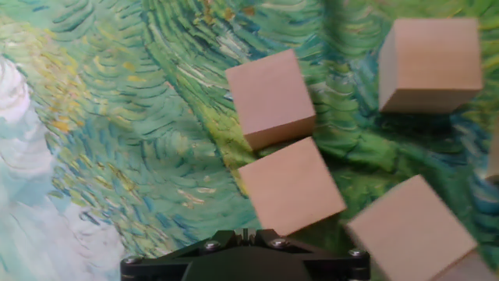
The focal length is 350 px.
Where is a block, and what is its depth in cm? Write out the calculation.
Pixel: (293, 192)
Opposite edges: (253, 205), (328, 172)
Size in pixels = sqrt((328 - 253)**2 + (205 - 172)**2) = 82 px
Physical size ~ 6.0 cm
Distance = focal length * physical size / size in pixels = 350 * 6.0 / 82 = 25.6 cm
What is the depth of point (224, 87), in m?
0.346
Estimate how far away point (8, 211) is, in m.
0.344
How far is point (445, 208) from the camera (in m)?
0.244
